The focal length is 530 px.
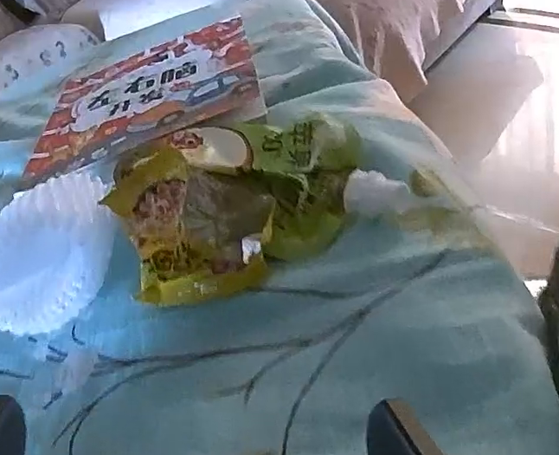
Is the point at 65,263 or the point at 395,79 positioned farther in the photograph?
the point at 395,79

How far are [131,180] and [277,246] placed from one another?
0.229 feet

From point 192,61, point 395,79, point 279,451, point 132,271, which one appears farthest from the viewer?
point 395,79

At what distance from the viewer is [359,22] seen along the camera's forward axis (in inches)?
36.94

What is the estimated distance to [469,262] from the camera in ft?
0.646

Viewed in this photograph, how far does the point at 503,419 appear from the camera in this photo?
0.480 ft

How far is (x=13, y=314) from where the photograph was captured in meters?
0.227

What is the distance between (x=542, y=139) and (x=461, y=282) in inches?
38.53

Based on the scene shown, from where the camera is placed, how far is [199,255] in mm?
210

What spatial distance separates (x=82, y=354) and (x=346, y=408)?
124 mm

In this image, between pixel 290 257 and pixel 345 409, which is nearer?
pixel 345 409

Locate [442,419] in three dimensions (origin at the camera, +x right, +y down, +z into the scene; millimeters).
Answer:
(53, 58, 155)

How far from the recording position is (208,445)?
174 millimetres

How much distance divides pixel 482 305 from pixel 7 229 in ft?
0.665

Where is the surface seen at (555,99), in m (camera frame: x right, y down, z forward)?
(0.657, -0.302, 1.111)

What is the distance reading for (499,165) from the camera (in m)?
0.984

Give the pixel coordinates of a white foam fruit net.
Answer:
(40,263)

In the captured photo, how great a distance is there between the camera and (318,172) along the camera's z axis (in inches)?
9.55
